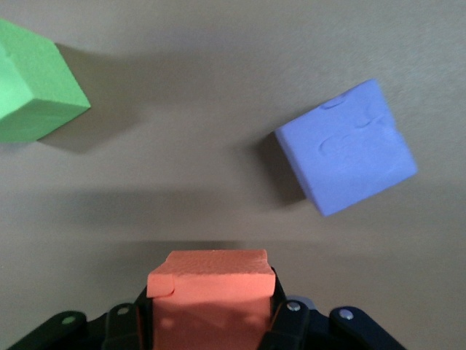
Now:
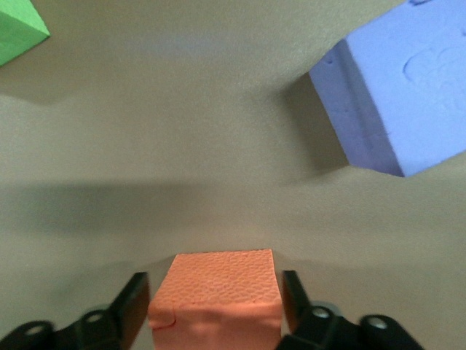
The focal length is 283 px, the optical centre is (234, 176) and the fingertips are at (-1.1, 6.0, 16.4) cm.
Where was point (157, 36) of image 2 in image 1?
[165, 106]
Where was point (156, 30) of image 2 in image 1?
[164, 102]
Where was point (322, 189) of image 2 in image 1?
[287, 215]
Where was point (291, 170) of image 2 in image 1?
[264, 202]
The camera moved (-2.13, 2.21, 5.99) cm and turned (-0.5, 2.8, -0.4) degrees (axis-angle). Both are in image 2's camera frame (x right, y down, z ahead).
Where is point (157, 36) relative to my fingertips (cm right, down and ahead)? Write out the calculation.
In image 1: (165, 106)
Lens distortion: small
Without the rotation = (165, 106) rotated by (0.5, -2.8, 0.4) degrees = (150, 102)
Parallax in y = 102 - 36 = 66 px
Pixels from centre = 102 - 176 = -74 px
Depth = (focal length * move down - pixels from centre * move ahead) / parallax = (283 * 2.21 - (-74) * 5.99) / 66 = (625.43 - (-443.26)) / 66 = 1068.69 / 66 = 16.2 cm
Right of the camera = (x - centre x) * depth / focal length = (157 - 234) * 16.2 / 283 = -4.4 cm
Down from the camera = (y - centre y) * depth / focal length = (36 - 176) * 16.2 / 283 = -8.0 cm
From the fingertips = (right, down, depth) - fingertips = (-4.4, -8.0, 16.2) - (-1.1, 6.0, 16.4) = (-3.3, -14.0, -0.2) cm
Would closing now pinch that exact spot? no
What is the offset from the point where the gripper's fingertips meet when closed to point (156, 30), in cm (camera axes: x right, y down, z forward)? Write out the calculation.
In image 1: (164, 102)
Lens distortion: small
Without the rotation = (164, 102) rotated by (0.5, -2.8, 0.4) degrees = (149, 98)
Parallax in y = 98 - 30 = 68 px
Pixels from centre = 98 - 176 = -78 px
Depth = (focal length * move down - pixels from centre * move ahead) / parallax = (283 * 2.21 - (-78) * 5.99) / 68 = (625.43 - (-467.22)) / 68 = 1092.65 / 68 = 16.1 cm
Right of the camera = (x - centre x) * depth / focal length = (156 - 234) * 16.1 / 283 = -4.4 cm
Down from the camera = (y - centre y) * depth / focal length = (30 - 176) * 16.1 / 283 = -8.3 cm
From the fingertips = (right, down, depth) - fingertips = (-4.4, -8.3, 16.1) - (-1.1, 6.0, 16.4) = (-3.3, -14.3, -0.3) cm
Would closing now pinch that exact spot? no
